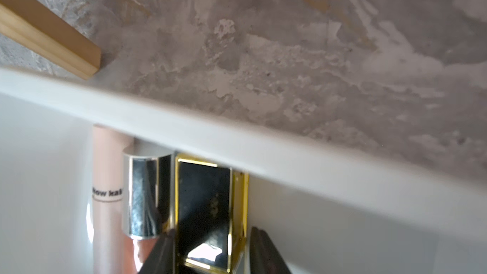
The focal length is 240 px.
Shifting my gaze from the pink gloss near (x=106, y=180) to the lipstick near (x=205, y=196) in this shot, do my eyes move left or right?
right
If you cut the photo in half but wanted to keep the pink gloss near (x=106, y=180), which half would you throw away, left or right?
right
